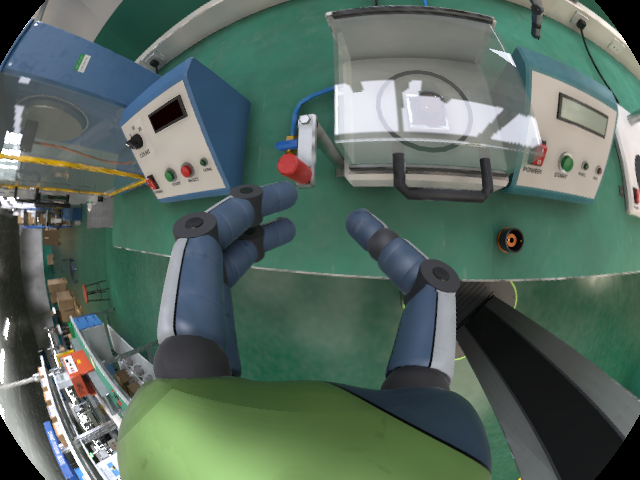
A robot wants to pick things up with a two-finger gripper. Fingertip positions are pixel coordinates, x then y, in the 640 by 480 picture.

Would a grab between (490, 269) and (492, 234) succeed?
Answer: No

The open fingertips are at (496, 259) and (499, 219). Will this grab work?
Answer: Yes

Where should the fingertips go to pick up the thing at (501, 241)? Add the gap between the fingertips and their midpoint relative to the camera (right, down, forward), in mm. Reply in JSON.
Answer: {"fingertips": [[499, 256], [501, 222]], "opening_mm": 49, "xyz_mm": [254, -1, 236]}

